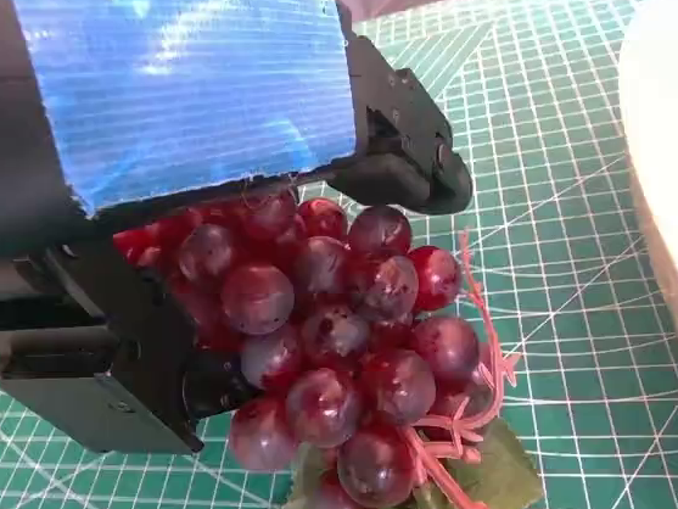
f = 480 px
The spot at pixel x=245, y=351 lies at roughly 4.1 in from the camera.
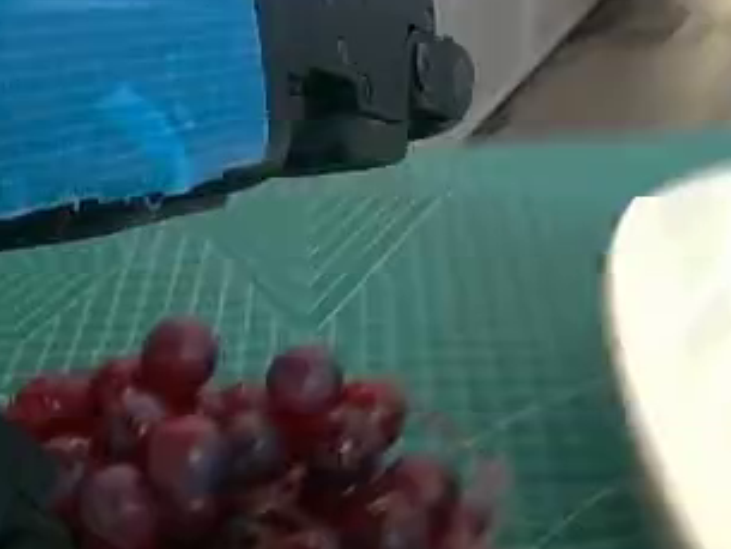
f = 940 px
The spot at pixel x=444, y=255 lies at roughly 14.3 in from the camera.
